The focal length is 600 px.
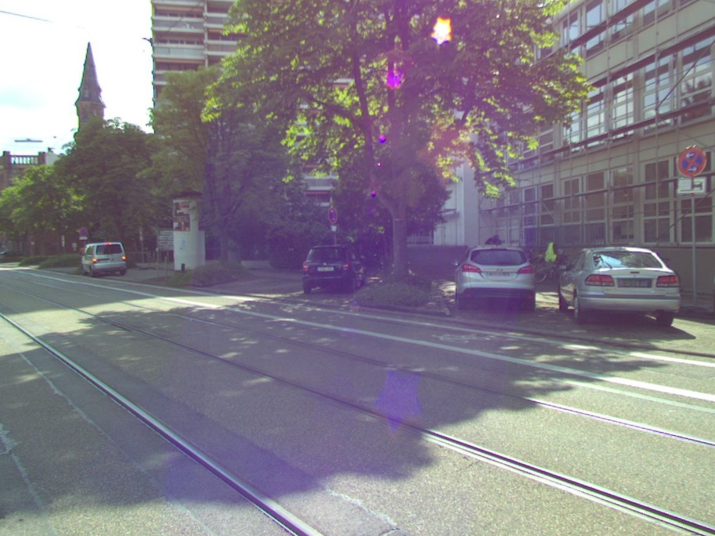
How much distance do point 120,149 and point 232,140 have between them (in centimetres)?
1534

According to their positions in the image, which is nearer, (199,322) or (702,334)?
(702,334)

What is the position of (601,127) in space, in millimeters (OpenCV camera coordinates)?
(9586, -5371, 23292)

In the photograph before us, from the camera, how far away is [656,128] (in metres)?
21.0

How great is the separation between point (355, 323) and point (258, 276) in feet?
63.6

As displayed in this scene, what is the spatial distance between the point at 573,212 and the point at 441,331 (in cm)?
1744

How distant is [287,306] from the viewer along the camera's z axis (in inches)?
606

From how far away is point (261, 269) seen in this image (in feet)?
119

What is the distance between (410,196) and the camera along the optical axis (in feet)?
57.8

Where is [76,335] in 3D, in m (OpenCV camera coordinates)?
(-4.71, 1.09, 10.00)

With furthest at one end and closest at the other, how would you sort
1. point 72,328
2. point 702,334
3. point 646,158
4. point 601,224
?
point 601,224 → point 646,158 → point 72,328 → point 702,334

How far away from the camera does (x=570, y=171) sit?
83.7ft

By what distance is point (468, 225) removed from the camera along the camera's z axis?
33530mm

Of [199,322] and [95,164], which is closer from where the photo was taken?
[199,322]

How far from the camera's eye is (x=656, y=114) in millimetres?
21007

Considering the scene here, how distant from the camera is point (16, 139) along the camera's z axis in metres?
40.0

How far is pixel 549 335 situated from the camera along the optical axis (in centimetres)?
995

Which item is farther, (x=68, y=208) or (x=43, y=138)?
(x=68, y=208)

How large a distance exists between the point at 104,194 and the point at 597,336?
129 feet

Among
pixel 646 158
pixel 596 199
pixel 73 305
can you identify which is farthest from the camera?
pixel 596 199

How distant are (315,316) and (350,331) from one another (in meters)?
2.98

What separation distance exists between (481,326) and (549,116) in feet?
22.4

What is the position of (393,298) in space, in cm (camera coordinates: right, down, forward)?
(87, 70, 1416)
